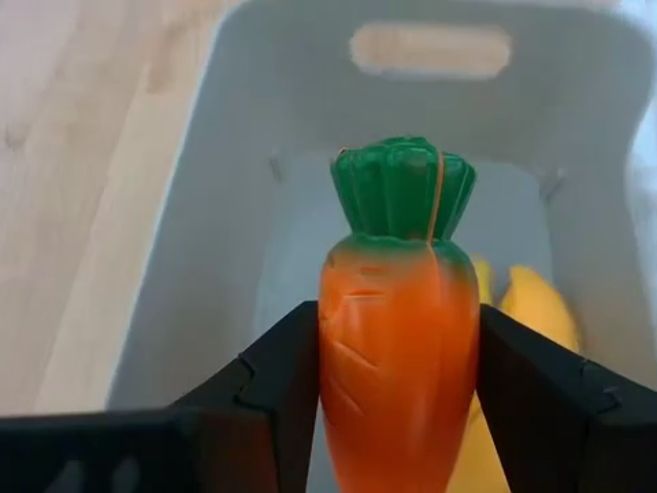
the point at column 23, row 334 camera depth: 7.5 inches
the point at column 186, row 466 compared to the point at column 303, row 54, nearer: The point at column 186, row 466
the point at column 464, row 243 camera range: 7.5 inches
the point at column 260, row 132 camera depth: 7.2 inches
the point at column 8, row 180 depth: 8.8 inches
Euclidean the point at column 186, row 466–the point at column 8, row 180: 9.4 inches
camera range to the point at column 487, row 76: 6.4 inches
